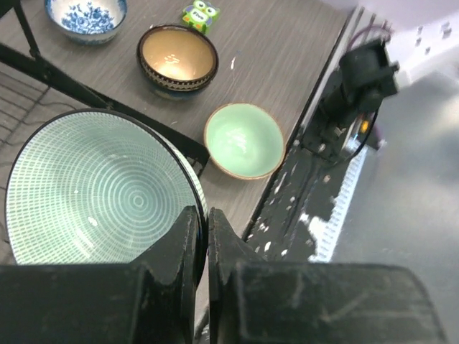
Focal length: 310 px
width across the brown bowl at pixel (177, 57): 11.9 cm
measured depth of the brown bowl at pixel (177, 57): 49.8 cm
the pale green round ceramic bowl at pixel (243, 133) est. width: 11.9 cm
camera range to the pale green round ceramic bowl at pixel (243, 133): 47.6 cm
